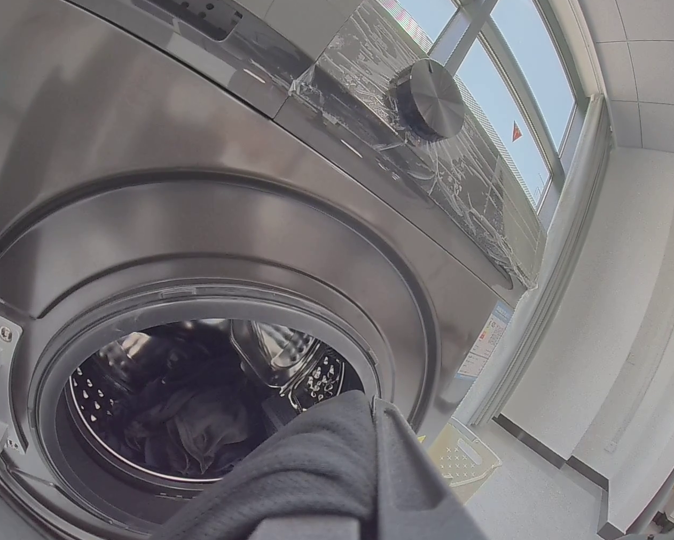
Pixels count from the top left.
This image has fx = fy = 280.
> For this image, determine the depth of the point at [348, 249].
Around 200 mm
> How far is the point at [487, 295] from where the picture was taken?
Around 289 mm
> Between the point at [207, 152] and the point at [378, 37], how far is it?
Around 135 mm
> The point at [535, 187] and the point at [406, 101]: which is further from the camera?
The point at [535, 187]
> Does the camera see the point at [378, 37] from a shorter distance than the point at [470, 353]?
Yep
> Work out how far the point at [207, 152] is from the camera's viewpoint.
Around 136 mm
